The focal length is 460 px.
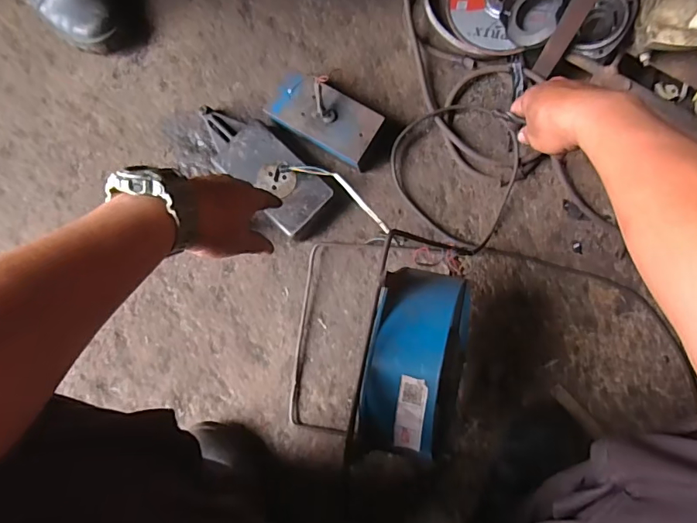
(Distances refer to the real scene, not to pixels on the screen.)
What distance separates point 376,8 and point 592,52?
1.124ft

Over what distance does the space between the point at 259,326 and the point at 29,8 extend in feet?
2.079

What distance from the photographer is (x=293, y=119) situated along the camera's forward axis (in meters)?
0.669

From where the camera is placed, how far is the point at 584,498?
291mm

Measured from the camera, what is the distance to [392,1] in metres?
0.715

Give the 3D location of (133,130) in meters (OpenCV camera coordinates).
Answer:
(-0.330, -0.205, 0.743)

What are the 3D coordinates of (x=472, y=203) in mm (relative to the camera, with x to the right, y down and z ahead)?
(189, -88, 675)

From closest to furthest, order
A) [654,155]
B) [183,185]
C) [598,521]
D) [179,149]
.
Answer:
1. [598,521]
2. [654,155]
3. [183,185]
4. [179,149]

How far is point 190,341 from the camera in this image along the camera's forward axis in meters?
0.704

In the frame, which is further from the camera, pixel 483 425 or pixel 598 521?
pixel 483 425

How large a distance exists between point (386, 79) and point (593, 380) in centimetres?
54.1

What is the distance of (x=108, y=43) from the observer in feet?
2.376

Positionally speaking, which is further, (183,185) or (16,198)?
(16,198)

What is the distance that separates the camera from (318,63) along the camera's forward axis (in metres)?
0.722

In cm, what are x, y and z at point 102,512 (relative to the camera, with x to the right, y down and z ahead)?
(-15.6, 16.0, 32.3)

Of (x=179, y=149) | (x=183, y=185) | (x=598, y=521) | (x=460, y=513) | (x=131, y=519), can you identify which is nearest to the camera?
(x=598, y=521)

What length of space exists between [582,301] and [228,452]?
52.9cm

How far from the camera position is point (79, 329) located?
313 millimetres

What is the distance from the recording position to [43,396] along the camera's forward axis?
28.9cm

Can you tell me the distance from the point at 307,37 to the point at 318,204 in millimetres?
285

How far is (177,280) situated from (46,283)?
0.424m

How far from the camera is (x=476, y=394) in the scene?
65.1 cm
